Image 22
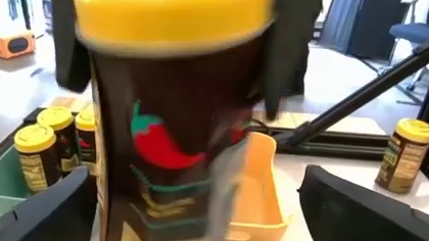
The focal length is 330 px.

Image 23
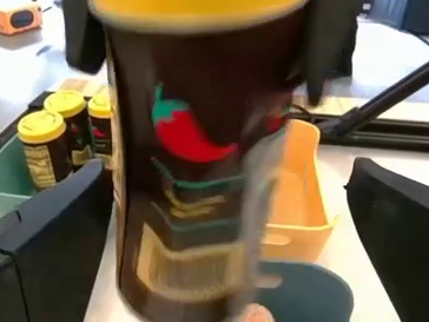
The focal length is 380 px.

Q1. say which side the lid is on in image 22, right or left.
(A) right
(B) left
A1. B

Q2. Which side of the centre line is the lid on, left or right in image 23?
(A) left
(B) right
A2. A

